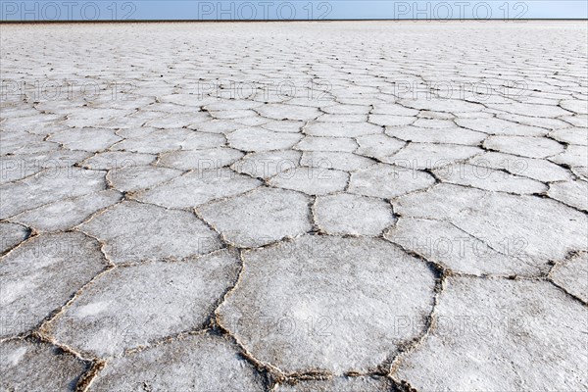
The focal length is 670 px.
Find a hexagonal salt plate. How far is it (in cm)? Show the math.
Location: (327, 304)
Edges: (220, 314), (431, 294)
Span in the image = sqrt((431 - 220)^2 + (314 - 294)^2) = 212 px
Real span: about 108.0 cm
Depth = focal length * real span / span in the image = 670 * 108.0 / 212 = 341.3 cm
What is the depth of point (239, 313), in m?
3.321
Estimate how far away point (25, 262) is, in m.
3.761
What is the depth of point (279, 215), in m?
4.333
